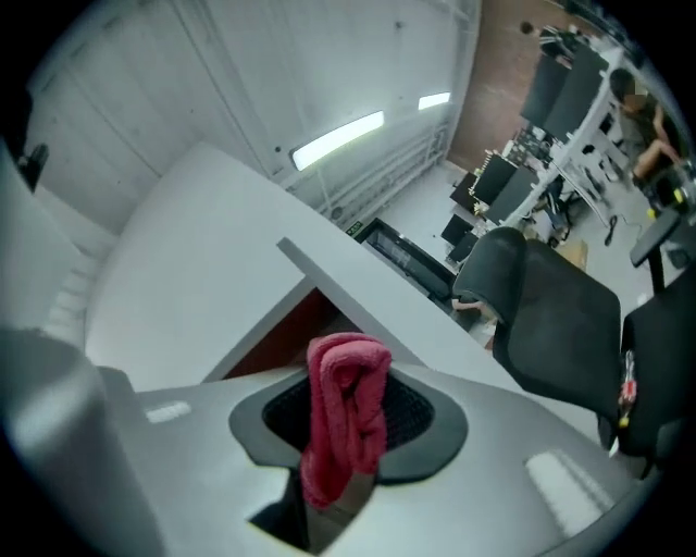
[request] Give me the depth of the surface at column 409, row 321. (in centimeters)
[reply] 21.6
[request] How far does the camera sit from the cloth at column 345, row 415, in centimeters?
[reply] 7.6
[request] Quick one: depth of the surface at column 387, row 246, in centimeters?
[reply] 383.8
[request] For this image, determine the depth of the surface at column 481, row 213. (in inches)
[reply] 75.1
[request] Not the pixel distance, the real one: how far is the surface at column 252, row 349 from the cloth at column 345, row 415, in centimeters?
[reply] 8.1
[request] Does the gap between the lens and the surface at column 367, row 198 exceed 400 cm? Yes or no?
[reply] No
